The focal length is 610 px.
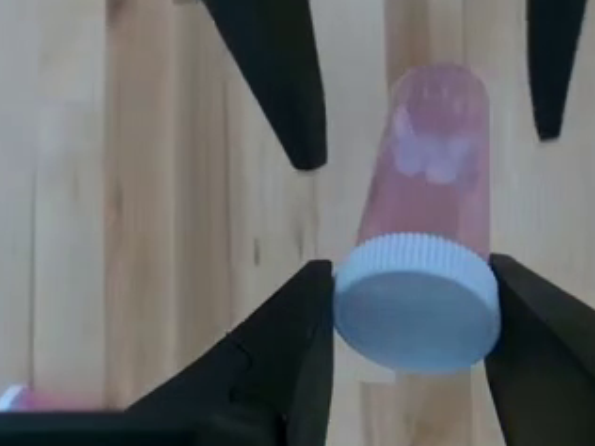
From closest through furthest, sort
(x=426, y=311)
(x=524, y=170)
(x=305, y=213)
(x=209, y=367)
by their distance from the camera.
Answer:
(x=209, y=367) → (x=426, y=311) → (x=524, y=170) → (x=305, y=213)

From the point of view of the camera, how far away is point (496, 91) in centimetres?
21.4

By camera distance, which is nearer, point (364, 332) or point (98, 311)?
point (364, 332)

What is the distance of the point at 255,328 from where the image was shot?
0.257 feet

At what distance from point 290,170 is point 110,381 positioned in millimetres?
167

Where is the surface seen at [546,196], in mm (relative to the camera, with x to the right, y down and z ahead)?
(90, -9, 212)

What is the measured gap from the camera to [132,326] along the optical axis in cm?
38.1

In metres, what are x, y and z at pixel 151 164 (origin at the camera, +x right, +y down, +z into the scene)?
(-0.088, -0.036, 0.380)

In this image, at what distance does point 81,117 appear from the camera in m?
0.384

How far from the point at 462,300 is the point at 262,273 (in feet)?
0.949

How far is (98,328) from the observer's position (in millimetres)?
384

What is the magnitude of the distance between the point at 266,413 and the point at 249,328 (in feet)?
0.052

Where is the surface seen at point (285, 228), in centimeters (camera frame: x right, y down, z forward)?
(-0.6, 0.3, 37.1)

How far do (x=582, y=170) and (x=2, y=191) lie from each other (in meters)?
0.336

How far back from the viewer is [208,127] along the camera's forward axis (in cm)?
37.6

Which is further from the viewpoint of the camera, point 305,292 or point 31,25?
point 31,25

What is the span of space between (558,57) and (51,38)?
35.9 cm

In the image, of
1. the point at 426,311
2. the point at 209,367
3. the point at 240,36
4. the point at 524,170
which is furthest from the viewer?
the point at 524,170

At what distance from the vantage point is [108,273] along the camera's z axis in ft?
1.256

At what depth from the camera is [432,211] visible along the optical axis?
97 millimetres

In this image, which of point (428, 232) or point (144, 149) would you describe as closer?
point (428, 232)

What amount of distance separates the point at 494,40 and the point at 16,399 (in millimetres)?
333

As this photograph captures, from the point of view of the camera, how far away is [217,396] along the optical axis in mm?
62
